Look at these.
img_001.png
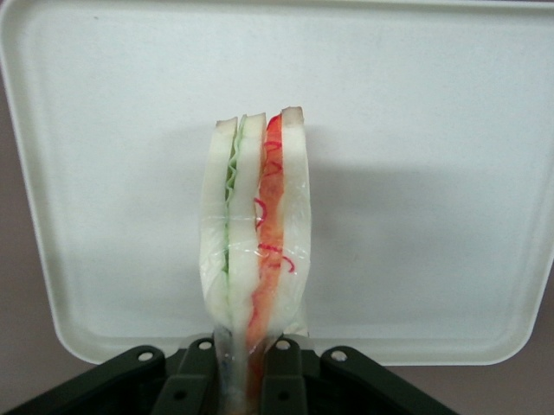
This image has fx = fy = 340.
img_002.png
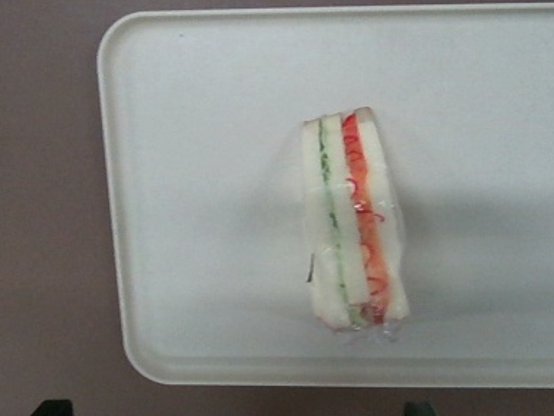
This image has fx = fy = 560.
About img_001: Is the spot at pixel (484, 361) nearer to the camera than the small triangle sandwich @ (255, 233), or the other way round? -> small triangle sandwich @ (255, 233)
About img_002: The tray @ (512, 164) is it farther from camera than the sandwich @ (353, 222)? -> Yes.
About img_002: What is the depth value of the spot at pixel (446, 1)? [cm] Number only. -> 35.9
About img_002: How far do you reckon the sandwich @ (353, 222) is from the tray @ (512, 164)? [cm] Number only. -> 13.2
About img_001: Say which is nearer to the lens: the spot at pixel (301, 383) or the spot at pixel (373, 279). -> spot at pixel (301, 383)
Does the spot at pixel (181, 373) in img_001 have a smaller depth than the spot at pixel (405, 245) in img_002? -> Yes.
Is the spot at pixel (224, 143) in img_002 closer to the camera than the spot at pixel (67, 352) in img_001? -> No.
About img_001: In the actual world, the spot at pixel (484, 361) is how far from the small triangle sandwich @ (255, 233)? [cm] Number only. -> 27.0
